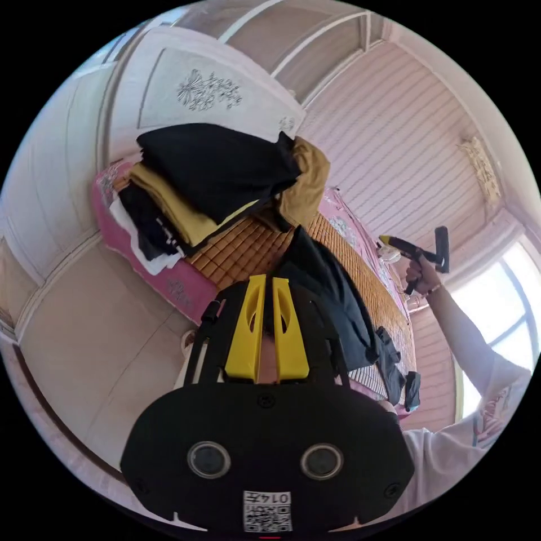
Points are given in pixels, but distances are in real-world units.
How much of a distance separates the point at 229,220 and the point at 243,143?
0.16 meters

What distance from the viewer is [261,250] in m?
0.46

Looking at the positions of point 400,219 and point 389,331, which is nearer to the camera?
point 389,331

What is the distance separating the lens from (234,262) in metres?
0.39

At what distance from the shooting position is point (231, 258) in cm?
38.9

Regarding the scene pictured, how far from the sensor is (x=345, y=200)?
184.3 cm

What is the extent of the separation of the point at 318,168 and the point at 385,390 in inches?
39.78

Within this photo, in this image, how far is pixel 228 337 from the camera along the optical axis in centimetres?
7.4

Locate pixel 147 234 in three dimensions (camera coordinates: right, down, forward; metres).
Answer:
(-0.253, -0.083, 0.259)

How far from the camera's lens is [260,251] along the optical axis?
0.46 m

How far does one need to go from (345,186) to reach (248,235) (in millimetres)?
1906

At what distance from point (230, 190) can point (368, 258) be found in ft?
4.21

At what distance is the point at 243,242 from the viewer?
437mm

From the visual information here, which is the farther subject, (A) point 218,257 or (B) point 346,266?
(B) point 346,266

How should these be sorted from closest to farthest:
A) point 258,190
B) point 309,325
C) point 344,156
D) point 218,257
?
point 309,325 → point 258,190 → point 218,257 → point 344,156

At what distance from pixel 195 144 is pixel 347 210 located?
190.6 cm

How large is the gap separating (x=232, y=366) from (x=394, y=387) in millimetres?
958

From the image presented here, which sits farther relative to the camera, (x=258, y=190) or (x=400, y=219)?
(x=400, y=219)

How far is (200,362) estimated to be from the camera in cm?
6.4

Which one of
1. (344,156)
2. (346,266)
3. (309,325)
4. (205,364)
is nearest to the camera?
(205,364)

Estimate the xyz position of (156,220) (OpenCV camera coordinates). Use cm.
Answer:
(-21.9, -10.6, 24.5)

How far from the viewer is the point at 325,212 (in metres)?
1.08

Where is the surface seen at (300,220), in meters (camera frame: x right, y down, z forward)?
(0.104, -0.199, 0.554)
